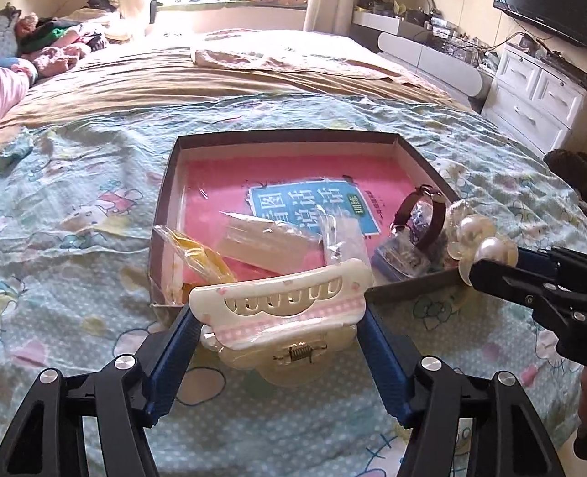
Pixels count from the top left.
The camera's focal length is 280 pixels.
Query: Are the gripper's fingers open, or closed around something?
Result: Closed around a pale item
Query: Is the camera closer to the teal cartoon-print bedspread seen at (49, 268) than to the surface at (278, 26)? Yes or no?
Result: Yes.
Query: what depth is the surface at (265, 266) at
Result: Approximately 22.5 centimetres.
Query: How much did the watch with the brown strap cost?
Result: The photo can't tell me that.
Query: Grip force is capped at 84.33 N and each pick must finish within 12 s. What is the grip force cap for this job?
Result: 84.33 N
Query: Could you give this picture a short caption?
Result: A gripper holds a pale hair clip in front of an open box of small items on a bed.
Query: Less than 7 centimetres between the lens and the surface at (487, 223)? Yes or no?
Result: No.
Query: the depth at the point seen at (167, 202)?
Result: Approximately 23.8 centimetres.
